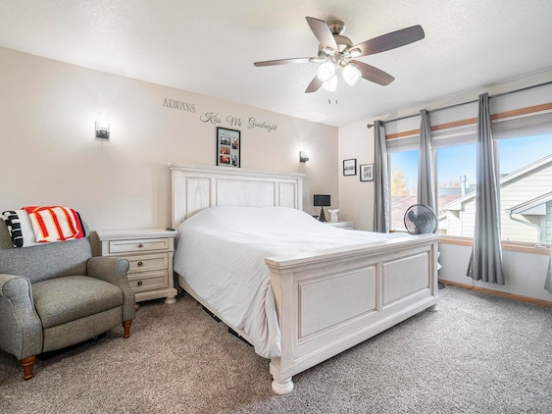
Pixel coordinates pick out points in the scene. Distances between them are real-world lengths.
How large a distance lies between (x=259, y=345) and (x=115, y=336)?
1395 millimetres

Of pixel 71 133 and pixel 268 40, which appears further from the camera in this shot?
pixel 71 133

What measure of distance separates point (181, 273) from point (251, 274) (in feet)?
4.41

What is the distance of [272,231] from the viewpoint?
10.2ft

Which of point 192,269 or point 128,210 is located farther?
point 128,210

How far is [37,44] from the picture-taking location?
100 inches

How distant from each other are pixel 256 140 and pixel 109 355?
120 inches

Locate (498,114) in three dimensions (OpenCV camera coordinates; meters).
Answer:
(2.61, -1.09, 3.05)

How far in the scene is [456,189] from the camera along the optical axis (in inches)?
140

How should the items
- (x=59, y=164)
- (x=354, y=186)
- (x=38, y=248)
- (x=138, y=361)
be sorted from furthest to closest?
1. (x=354, y=186)
2. (x=59, y=164)
3. (x=38, y=248)
4. (x=138, y=361)

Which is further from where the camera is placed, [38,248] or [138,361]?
[38,248]

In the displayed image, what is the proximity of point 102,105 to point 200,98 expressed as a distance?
1093 mm

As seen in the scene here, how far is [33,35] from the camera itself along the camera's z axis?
241 centimetres

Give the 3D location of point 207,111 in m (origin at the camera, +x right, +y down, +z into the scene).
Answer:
(-0.89, -1.26, 3.65)

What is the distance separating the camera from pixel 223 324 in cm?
241

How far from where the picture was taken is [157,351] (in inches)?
79.0

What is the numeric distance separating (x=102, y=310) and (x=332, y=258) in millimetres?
1679

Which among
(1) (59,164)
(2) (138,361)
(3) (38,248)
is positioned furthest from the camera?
(1) (59,164)

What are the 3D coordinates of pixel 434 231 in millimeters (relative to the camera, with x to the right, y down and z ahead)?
(1594, 240, 2645)

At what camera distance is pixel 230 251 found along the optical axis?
6.86 feet

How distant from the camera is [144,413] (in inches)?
55.9

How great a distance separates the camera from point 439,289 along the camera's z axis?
3.29 meters

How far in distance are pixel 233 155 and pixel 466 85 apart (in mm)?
3046
